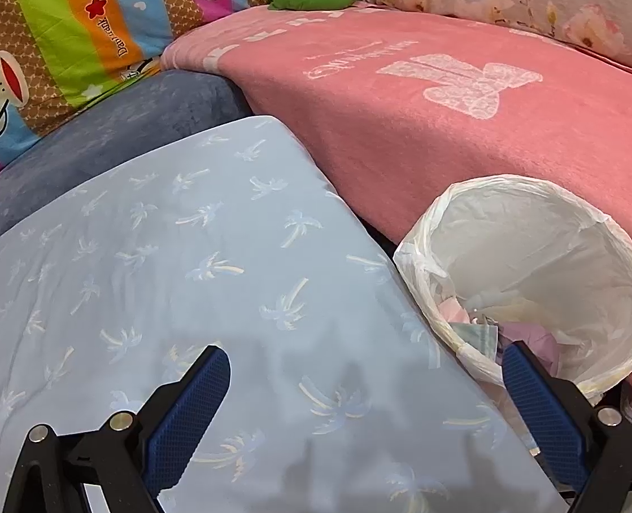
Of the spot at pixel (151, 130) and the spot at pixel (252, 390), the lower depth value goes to the spot at pixel (252, 390).
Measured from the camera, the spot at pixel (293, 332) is 26.8 centimetres away.
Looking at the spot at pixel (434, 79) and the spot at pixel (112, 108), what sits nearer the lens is the spot at pixel (434, 79).
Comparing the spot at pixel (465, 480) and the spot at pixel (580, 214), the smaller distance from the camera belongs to the spot at pixel (465, 480).
